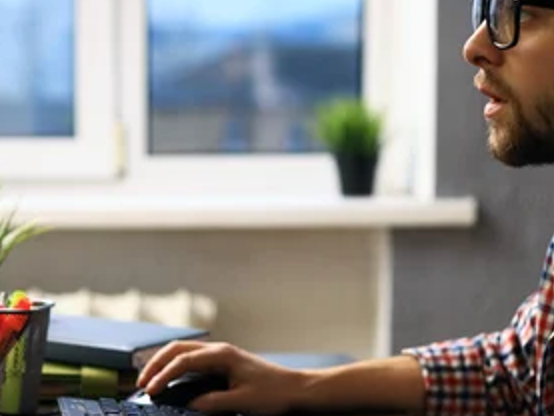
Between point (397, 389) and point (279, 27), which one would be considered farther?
point (279, 27)

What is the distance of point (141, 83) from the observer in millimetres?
2847

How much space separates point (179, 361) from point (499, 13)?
464mm

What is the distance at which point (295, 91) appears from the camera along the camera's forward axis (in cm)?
291

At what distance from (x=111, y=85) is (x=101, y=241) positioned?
34 centimetres

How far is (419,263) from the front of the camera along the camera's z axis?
2616 mm

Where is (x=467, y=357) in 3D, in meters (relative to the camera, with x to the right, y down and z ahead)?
(0.21, 0.16, 1.60)

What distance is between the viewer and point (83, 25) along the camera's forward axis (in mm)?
2819

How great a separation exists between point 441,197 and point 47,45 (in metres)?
0.83

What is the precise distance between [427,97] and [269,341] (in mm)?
544

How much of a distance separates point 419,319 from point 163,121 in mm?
670

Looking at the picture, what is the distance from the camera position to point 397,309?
261cm

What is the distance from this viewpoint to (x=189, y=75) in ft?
9.48

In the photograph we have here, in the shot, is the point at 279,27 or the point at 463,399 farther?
the point at 279,27

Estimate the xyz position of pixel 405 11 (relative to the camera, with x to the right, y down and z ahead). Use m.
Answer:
(0.25, -0.38, 2.83)

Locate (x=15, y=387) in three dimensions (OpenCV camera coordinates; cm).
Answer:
(-25, 17, 137)

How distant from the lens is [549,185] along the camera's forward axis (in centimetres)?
260

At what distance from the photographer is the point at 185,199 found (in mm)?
2764

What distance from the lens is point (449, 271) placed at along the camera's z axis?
2.62m

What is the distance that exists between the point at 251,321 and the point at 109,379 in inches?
47.9

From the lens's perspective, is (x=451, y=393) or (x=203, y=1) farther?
(x=203, y=1)
